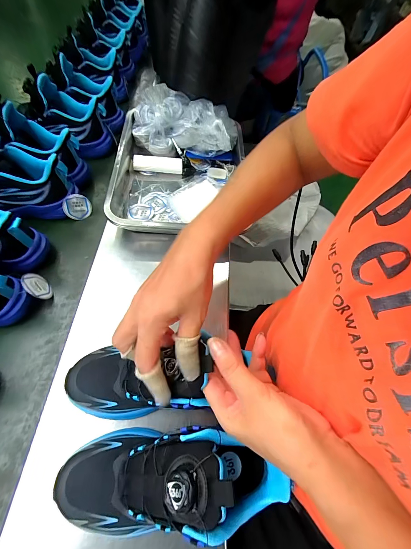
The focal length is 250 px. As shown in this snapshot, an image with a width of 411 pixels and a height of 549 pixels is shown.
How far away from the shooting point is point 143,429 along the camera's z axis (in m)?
0.307

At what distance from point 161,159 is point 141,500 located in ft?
1.832

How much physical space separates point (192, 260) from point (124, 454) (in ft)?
0.691

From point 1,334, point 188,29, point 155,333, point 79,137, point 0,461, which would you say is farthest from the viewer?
point 79,137

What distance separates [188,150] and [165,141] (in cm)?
5.5

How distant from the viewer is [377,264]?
0.147m

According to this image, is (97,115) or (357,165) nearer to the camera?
(357,165)

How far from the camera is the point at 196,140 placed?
0.534 m

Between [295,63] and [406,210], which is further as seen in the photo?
[295,63]

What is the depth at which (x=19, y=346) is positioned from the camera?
0.371 meters

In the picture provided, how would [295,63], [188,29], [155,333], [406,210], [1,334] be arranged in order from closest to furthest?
[406,210] → [155,333] → [1,334] → [188,29] → [295,63]

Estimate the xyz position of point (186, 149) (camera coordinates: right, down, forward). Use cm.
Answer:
(-4.2, -28.1, 55.1)

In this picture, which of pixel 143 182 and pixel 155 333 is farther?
pixel 143 182

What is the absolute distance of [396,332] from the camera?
5.71 inches

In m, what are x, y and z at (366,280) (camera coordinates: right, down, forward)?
(0.100, 0.004, 0.153)

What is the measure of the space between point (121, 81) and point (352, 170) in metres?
0.786

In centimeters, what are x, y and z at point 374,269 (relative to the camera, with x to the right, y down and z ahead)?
(10.2, -0.3, 14.9)

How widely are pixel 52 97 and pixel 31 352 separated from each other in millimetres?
541

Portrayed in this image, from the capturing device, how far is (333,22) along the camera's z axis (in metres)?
1.371

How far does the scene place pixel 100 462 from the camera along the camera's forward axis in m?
0.257

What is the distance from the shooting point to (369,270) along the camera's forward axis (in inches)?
5.95

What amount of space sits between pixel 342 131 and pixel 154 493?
35.4cm

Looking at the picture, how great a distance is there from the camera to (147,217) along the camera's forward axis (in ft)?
1.559
